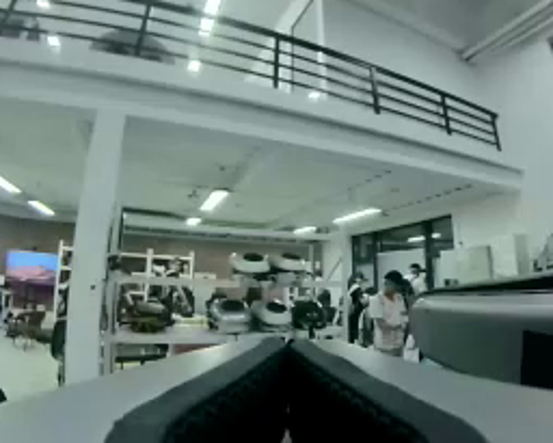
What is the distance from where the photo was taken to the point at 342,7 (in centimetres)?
373.9

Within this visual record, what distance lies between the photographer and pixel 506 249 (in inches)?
162.25

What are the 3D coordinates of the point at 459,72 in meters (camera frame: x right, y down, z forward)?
(2.979, -2.360, 4.507)

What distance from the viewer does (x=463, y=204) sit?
191.65 inches

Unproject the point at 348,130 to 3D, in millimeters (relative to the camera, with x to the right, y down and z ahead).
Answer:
(742, -921, 3186)

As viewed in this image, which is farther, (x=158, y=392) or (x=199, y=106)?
(x=199, y=106)

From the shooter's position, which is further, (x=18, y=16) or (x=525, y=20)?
(x=525, y=20)

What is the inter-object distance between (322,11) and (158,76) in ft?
8.162

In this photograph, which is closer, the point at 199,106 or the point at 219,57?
the point at 199,106

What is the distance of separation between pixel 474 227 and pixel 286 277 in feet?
11.895

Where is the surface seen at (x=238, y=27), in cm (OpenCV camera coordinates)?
(-41.2, -204.9, 306.1)

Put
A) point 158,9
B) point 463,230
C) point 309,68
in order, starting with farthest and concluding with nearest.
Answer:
point 463,230 → point 309,68 → point 158,9

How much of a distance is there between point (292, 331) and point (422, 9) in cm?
469.4

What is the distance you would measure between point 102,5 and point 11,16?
878 millimetres

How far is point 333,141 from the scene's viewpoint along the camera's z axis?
3105 mm

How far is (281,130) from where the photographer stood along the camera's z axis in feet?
9.437

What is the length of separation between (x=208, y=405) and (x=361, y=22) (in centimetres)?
478.1

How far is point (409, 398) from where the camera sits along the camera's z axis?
0.235 ft

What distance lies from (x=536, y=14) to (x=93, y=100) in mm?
5913

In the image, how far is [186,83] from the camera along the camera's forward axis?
2.449 meters

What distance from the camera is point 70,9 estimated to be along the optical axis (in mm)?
2426

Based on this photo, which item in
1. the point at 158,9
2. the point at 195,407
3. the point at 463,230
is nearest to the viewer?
the point at 195,407

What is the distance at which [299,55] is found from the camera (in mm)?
3258
